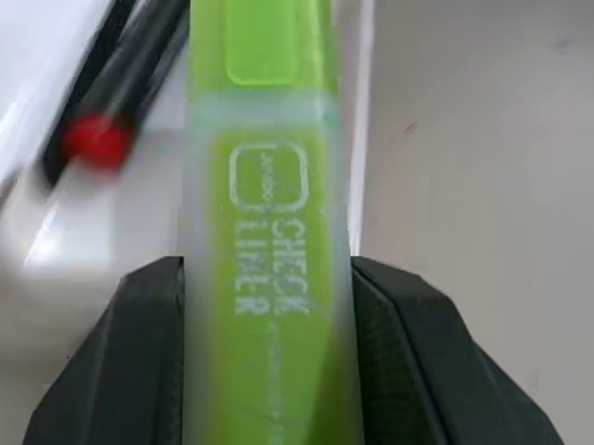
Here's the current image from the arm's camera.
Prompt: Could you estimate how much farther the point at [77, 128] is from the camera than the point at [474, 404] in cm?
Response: about 11.8 cm

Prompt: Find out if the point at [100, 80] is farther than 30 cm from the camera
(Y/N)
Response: N

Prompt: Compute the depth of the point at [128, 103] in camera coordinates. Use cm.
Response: about 19.0 cm

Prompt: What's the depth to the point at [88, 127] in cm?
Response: about 18.1 cm

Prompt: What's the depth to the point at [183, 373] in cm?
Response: about 8.0 cm

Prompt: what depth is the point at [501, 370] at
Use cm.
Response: about 7.0 cm

